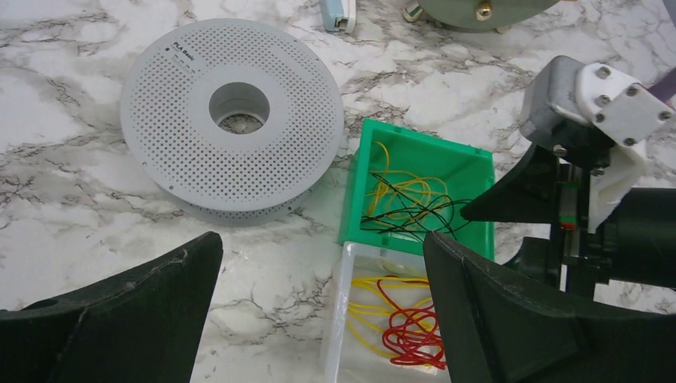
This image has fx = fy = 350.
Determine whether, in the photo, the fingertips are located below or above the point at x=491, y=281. above
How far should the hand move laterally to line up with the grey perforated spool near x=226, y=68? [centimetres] left 10.0 centimetres
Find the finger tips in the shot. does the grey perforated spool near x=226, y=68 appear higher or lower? higher
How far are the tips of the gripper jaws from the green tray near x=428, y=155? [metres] 0.243 metres
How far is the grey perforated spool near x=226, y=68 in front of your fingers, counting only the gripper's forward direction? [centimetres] 22.3 centimetres
